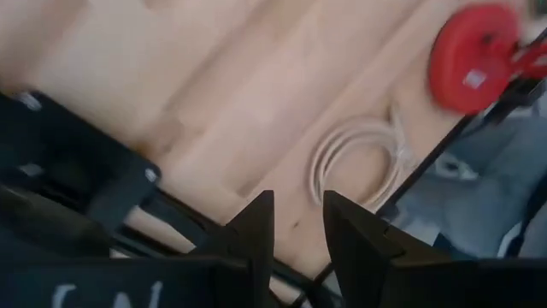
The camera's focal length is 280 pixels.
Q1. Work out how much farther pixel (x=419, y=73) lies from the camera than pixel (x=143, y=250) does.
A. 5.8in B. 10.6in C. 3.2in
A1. C

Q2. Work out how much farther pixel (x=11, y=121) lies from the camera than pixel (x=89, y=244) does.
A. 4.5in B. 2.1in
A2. B

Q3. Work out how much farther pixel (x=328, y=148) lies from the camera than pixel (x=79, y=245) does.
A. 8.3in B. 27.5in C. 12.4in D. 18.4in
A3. A

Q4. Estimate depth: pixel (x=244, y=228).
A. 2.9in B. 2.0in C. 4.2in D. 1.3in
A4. A

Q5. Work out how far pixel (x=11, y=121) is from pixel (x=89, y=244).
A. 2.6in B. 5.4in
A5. B

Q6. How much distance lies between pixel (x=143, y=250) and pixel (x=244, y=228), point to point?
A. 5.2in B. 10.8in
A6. B

